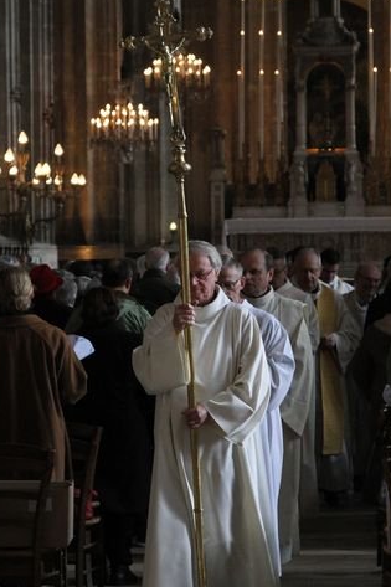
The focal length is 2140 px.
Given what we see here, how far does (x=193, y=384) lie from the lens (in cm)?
923

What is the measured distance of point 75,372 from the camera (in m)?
10.0

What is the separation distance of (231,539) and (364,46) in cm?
5171

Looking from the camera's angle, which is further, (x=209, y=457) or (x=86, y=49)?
(x=86, y=49)

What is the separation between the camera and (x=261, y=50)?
42.0 m

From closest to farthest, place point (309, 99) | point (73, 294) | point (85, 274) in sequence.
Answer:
point (73, 294) < point (85, 274) < point (309, 99)

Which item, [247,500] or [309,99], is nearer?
[247,500]

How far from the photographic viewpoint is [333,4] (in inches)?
1411

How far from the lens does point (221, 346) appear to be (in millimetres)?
9374

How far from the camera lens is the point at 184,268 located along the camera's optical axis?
30.0ft

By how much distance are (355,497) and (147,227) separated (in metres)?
23.5

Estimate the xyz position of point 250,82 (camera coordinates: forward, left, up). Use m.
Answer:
(42.01, -1.07, 4.14)

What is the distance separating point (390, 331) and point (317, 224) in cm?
2041

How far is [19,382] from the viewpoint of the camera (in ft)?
32.7

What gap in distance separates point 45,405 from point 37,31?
1005 inches

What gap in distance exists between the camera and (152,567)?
9.15 m

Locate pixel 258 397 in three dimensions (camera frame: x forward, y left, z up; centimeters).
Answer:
(928, -27, -45)

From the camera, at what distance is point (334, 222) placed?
33146 millimetres

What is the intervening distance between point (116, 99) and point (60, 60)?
5.37 feet

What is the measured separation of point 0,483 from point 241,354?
1.24 metres

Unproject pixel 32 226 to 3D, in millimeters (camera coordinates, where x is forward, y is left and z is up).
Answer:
(28091, 2137, 881)

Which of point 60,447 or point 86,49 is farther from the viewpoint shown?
point 86,49

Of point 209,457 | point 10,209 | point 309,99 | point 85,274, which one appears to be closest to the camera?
point 209,457
